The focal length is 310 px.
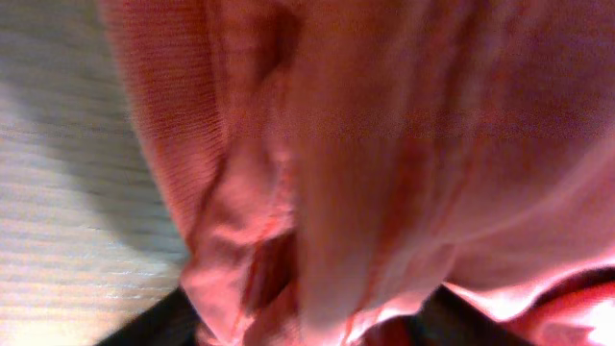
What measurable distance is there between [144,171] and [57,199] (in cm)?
2.1

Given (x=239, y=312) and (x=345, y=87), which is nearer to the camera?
(x=345, y=87)

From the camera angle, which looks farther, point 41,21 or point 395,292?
point 395,292

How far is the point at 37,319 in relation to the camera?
96 millimetres

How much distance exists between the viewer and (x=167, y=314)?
0.065 m

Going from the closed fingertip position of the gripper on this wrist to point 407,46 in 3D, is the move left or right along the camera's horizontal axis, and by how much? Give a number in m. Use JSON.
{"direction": "right", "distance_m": 0.017}

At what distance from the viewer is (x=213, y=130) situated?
61 millimetres

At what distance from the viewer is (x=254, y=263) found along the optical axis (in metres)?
0.073

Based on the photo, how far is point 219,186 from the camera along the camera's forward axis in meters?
0.066

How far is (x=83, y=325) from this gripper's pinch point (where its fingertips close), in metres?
0.077

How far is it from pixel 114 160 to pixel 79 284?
0.050 metres

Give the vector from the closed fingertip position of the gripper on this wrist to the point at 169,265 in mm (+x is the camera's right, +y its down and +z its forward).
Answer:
(-39, -7, -6)

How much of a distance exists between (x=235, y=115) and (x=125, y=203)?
0.035 meters

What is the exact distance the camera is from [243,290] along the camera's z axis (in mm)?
75

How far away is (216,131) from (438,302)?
0.061m

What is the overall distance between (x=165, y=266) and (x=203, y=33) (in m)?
0.067

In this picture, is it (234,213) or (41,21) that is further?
(234,213)

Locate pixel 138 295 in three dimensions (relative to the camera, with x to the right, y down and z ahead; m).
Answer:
(-0.053, 0.038, 0.097)

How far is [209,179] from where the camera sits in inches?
2.62

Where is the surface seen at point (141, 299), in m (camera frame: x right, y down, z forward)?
(-0.053, 0.040, 0.098)

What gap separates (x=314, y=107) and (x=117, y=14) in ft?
0.109

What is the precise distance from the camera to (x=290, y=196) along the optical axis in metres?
0.064

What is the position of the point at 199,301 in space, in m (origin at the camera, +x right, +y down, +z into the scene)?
(-0.027, 0.031, 0.076)

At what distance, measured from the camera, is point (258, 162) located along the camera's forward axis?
6.2cm
